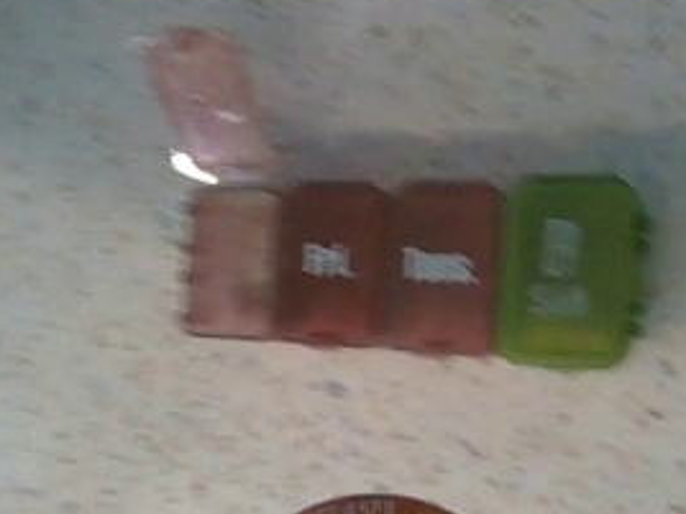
What's the minimum gripper opening that fits around the green box? In cm, please. Answer: About 3.0 cm
